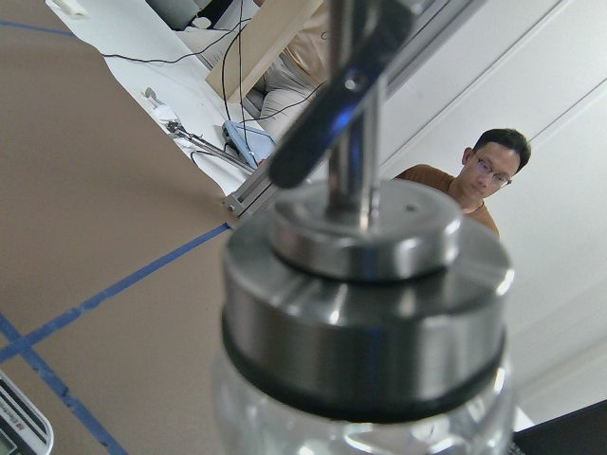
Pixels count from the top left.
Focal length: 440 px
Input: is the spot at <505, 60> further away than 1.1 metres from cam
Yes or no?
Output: yes
